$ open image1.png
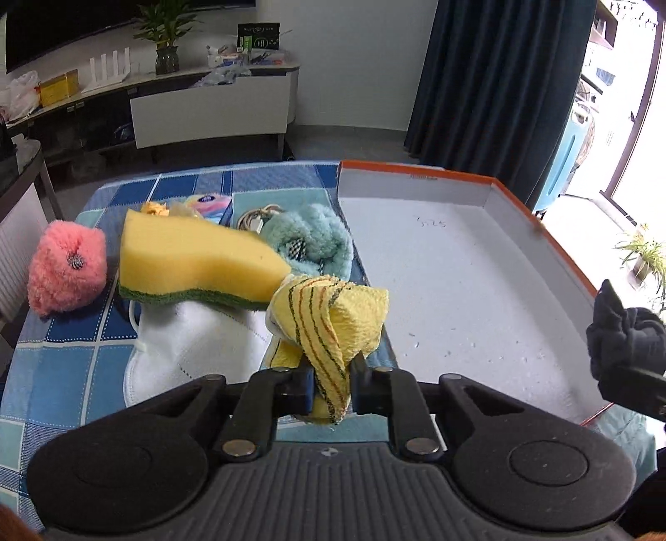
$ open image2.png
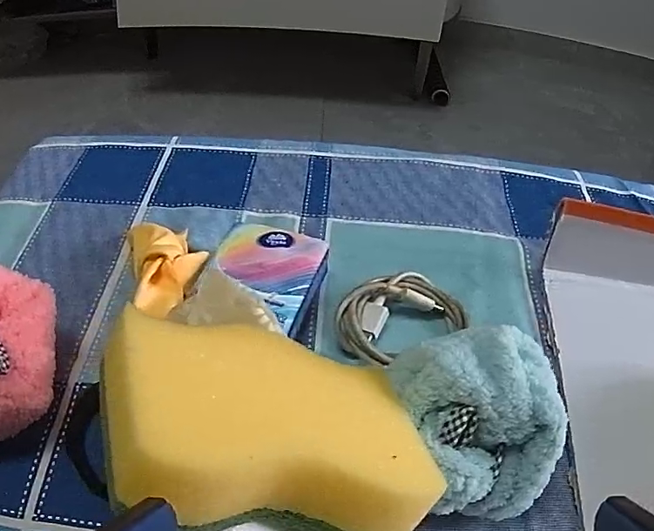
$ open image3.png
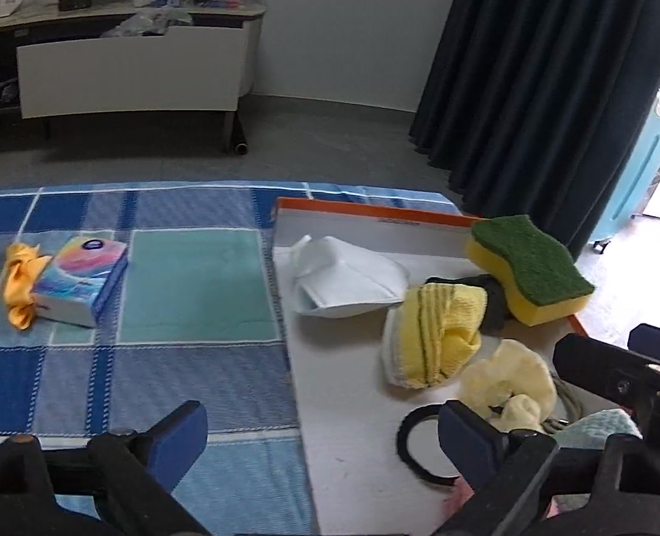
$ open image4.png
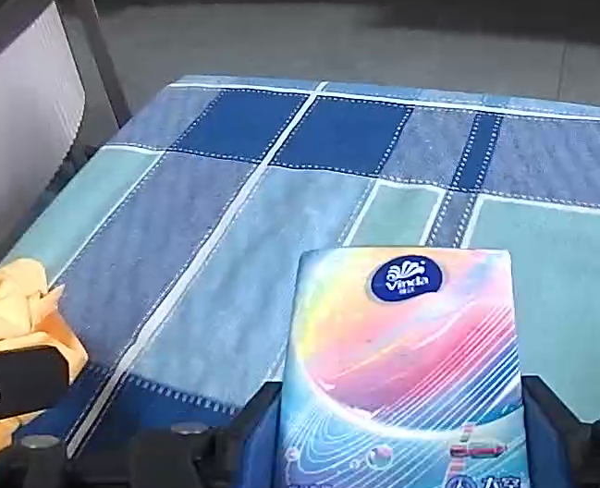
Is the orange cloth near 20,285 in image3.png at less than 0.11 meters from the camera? Nope
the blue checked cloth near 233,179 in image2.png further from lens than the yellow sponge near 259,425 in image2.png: Yep
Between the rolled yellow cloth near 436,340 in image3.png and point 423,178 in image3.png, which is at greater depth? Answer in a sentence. Between the rolled yellow cloth near 436,340 in image3.png and point 423,178 in image3.png, the greater distance from the camera belongs to point 423,178 in image3.png.
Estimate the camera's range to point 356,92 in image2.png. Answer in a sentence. The camera is separated from point 356,92 in image2.png by 1.325 meters.
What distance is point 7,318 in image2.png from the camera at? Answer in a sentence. The z-distance from the camera to point 7,318 in image2.png is 0.248 meters.
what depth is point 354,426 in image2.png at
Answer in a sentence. The distance between the lens and point 354,426 in image2.png is 0.193 meters.
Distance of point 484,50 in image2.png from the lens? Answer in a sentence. Along the camera's viewing axis, point 484,50 in image2.png is 1.568 meters out.
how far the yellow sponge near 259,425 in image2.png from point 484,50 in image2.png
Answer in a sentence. Measured point to point, the yellow sponge near 259,425 in image2.png and point 484,50 in image2.png are 1.571 meters apart.
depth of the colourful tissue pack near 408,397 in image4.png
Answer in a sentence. The picture puts the colourful tissue pack near 408,397 in image4.png at a depth of 0.122 meters.
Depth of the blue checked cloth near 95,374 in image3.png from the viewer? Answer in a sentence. From where the picture was taken, the blue checked cloth near 95,374 in image3.png is about 0.254 meters away.
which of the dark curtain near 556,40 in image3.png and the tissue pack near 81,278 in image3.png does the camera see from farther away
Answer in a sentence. Checking the dark curtain near 556,40 in image3.png against the tissue pack near 81,278 in image3.png, the farther from the camera turns out to be the dark curtain.
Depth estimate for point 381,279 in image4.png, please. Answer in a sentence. The z-distance from the camera to point 381,279 in image4.png is 0.141 meters.
